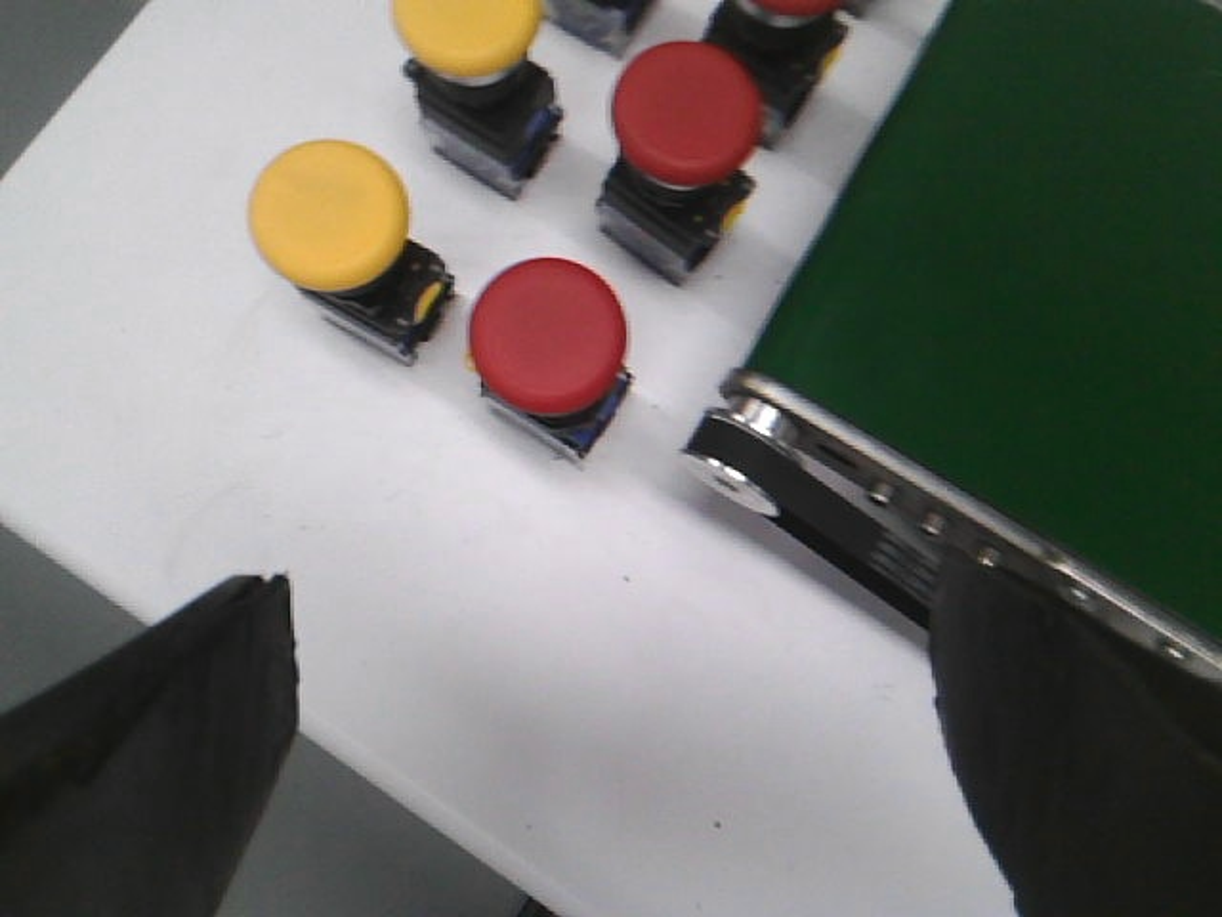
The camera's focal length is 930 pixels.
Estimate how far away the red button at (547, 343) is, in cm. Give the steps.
Real span ≈ 3.8 cm
Edge pixels: (547, 258), (547, 413)
Span in the image = 413 - 258 = 155 px
Depth = focal length · real span / span in the image = 930 · 3.8 / 155 = 22.8 cm
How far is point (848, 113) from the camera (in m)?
0.316
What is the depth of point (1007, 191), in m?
0.236
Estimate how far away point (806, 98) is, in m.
0.296
